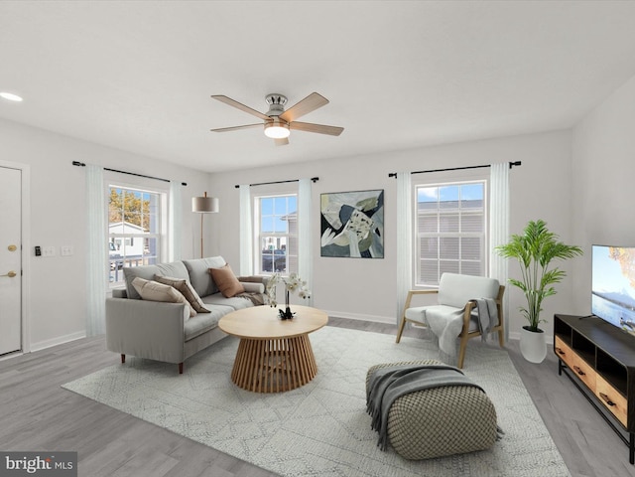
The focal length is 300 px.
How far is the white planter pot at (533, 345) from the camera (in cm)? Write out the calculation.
Opposite edges: (529, 326), (529, 362)
Actual size ≈ 36.0 cm
Apparent size = 362 - 326 = 36 px
Distance = focal length · actual size / apparent size = 300 · 36.0 / 36 = 300.0 cm
